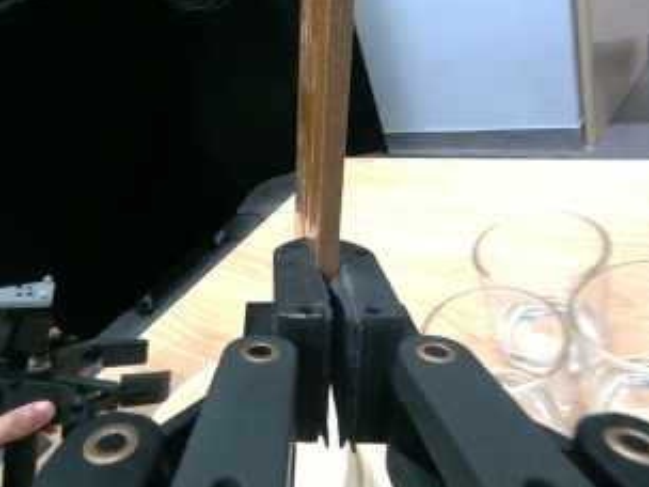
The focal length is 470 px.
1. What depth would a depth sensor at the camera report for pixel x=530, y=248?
31.7 cm.
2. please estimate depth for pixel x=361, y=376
7.9 cm.
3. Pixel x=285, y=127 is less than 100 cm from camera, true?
No.
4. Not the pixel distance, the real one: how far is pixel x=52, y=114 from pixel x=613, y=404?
129.6 cm.
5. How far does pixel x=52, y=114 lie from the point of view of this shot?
113.9 cm.
